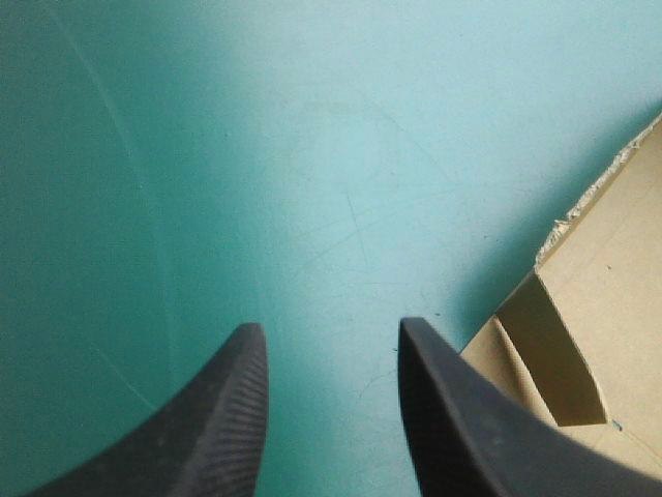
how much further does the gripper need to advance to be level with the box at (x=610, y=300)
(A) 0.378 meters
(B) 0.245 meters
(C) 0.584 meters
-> (B)
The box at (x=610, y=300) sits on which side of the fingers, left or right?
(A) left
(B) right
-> (B)
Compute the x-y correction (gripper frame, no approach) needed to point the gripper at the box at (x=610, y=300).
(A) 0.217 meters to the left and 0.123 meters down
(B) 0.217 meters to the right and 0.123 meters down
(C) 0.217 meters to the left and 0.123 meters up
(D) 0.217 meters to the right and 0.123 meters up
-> (B)
